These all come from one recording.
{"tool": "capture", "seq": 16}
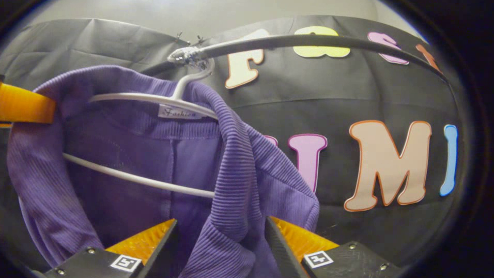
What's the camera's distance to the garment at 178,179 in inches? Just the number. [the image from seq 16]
6.4
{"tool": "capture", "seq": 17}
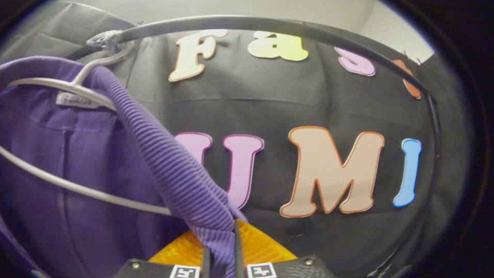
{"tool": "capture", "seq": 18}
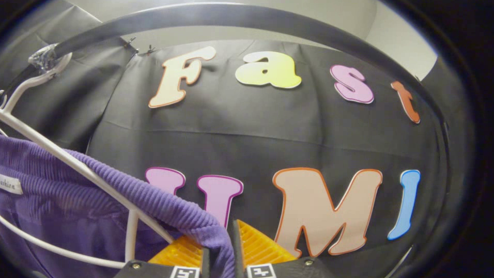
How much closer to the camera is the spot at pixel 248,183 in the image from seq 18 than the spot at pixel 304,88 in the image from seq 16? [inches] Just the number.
5.5
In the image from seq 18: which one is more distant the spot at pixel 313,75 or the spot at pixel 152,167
spot at pixel 313,75
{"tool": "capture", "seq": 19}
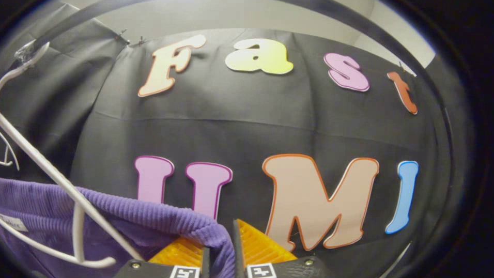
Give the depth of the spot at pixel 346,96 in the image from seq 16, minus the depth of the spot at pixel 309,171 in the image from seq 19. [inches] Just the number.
3.9
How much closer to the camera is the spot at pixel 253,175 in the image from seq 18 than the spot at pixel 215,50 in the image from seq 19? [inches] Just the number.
6.0
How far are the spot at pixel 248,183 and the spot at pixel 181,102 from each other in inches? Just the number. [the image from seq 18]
15.4
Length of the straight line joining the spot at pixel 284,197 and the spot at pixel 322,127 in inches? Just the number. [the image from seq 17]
10.8
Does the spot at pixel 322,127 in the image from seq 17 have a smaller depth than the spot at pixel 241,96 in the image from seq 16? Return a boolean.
true
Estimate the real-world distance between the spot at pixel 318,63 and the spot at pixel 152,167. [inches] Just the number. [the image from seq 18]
32.0
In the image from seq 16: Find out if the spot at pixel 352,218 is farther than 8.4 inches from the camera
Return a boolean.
true
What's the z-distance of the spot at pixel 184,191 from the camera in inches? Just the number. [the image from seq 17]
3.8
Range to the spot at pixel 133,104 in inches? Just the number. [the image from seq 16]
6.0
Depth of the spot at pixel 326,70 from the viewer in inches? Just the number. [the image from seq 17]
21.3
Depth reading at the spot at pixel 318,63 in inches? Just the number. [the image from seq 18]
24.3
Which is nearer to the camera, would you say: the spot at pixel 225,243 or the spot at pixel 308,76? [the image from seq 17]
spot at pixel 225,243
